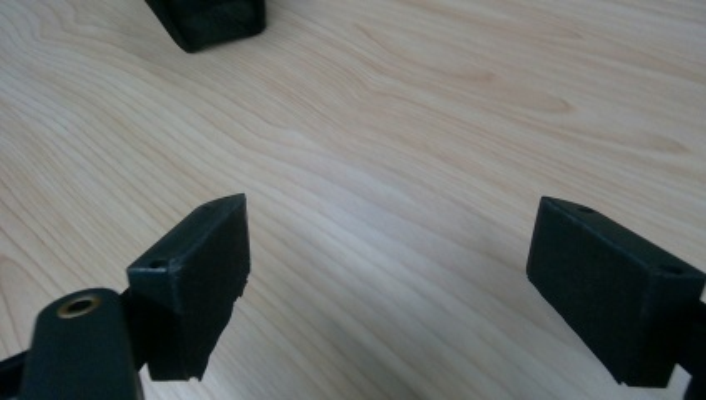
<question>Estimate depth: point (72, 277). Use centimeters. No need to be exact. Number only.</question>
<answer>15</answer>
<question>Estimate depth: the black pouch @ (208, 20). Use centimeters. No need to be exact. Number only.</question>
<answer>22</answer>
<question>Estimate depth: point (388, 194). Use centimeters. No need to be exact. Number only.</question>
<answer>16</answer>
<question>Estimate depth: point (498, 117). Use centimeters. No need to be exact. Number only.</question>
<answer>18</answer>
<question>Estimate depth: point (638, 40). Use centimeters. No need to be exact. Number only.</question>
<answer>21</answer>
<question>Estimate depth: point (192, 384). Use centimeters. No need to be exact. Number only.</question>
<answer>12</answer>
